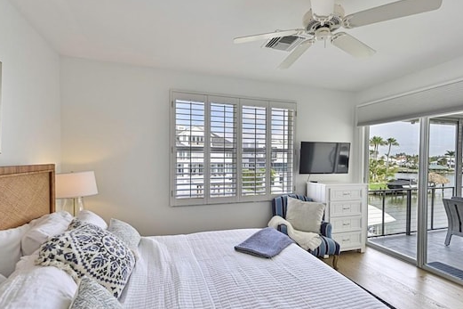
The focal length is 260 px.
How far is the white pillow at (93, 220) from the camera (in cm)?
214.6
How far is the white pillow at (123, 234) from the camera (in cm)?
217.0
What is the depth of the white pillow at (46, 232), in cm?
167.2
